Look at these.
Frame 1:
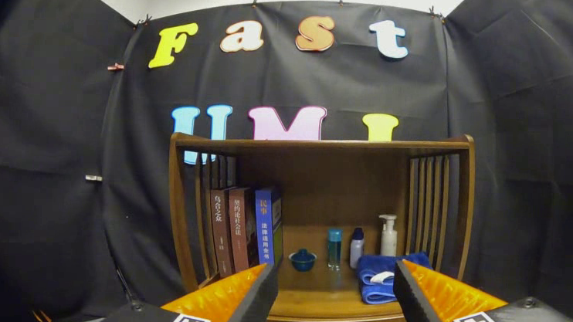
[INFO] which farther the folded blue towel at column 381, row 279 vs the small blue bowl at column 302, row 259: The small blue bowl
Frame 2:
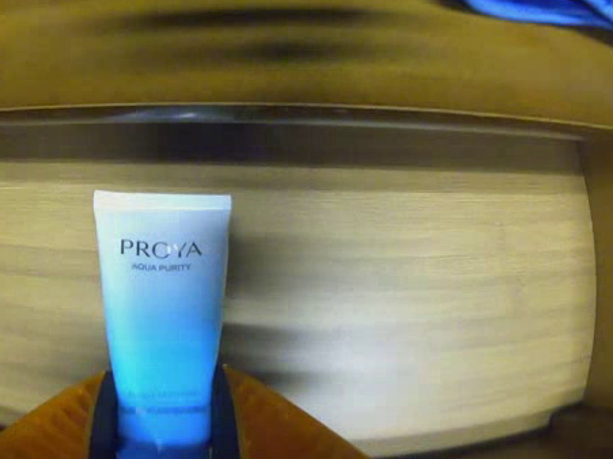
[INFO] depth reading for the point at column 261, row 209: 23.8 cm
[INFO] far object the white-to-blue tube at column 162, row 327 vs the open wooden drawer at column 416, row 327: The open wooden drawer
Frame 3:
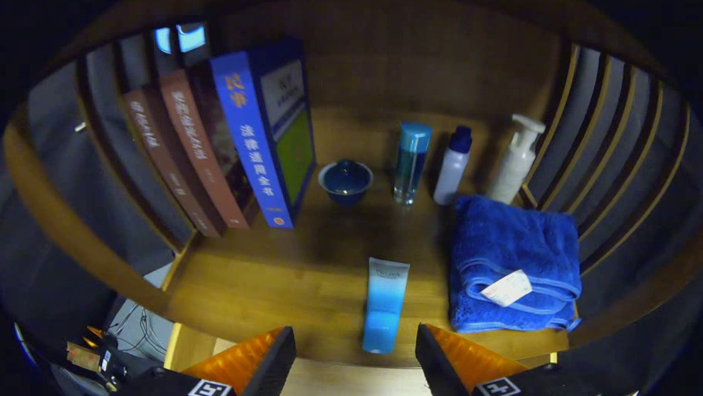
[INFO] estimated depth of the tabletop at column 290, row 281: 27.4 cm
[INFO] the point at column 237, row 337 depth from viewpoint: 21.5 cm
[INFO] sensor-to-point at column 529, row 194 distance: 37.3 cm
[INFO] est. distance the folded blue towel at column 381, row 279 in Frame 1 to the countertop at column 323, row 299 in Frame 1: 13.9 cm
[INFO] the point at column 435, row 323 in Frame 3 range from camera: 22.7 cm
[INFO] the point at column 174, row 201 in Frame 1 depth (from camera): 42.3 cm
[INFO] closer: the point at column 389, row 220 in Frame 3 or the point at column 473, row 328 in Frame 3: The point at column 473, row 328 in Frame 3
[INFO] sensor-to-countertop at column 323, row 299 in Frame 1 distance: 46.7 cm
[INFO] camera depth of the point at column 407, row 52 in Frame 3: 28.1 cm
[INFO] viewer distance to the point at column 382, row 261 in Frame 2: 23.7 cm
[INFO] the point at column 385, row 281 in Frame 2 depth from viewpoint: 23.5 cm
